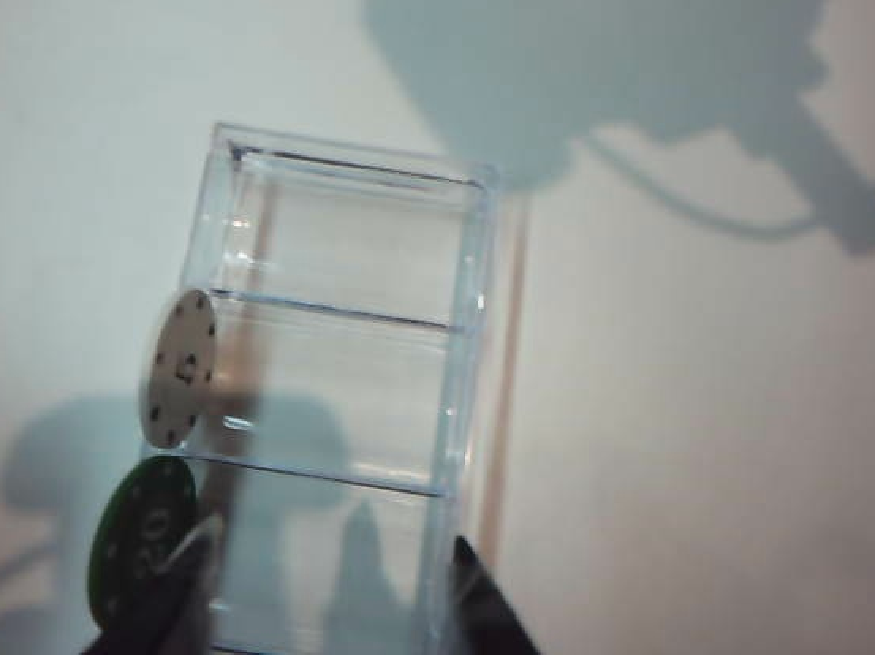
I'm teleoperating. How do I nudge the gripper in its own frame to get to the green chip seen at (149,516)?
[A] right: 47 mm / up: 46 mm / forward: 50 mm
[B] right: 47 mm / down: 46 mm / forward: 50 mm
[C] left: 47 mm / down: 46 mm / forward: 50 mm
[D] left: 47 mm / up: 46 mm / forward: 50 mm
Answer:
C
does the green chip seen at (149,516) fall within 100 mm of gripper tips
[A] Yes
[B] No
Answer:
A
